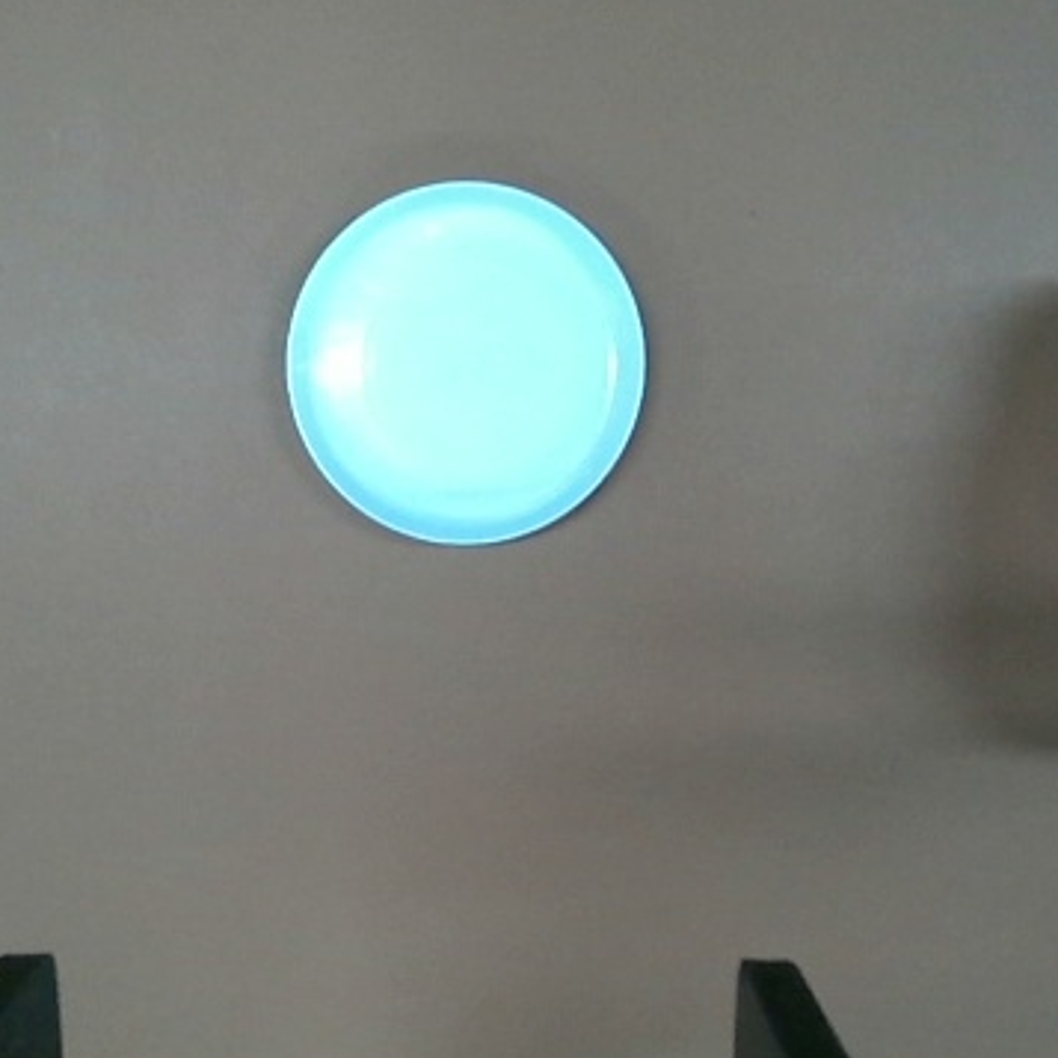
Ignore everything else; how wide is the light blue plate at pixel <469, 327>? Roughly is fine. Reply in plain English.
I'd put it at 18 centimetres.

